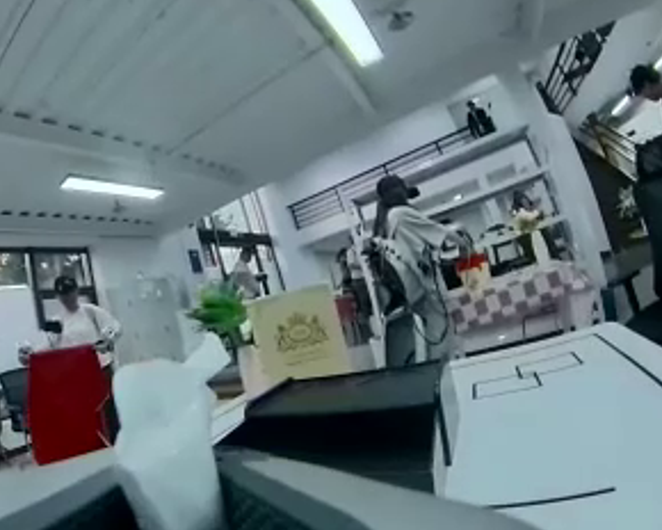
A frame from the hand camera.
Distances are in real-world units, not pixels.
distance between the spot at (x=448, y=119) and the spot at (x=466, y=69): 3.96 metres
depth of the dark box located at (x=357, y=389): 0.47 metres
depth reading for the spot at (x=466, y=69): 3.91 metres
distance between the dark box located at (x=357, y=389) and the spot at (x=53, y=197): 4.35 metres
farther from viewpoint the spot at (x=375, y=46) vs the spot at (x=268, y=87): the spot at (x=268, y=87)
the spot at (x=466, y=394) or the spot at (x=92, y=188) in front: the spot at (x=466, y=394)
